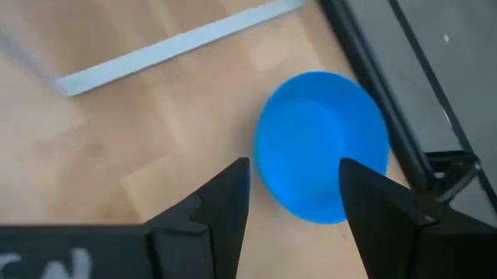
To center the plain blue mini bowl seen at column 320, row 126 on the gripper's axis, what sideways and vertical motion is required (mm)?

Right 43 mm, then down 34 mm

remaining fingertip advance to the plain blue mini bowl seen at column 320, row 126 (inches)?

6.1 in

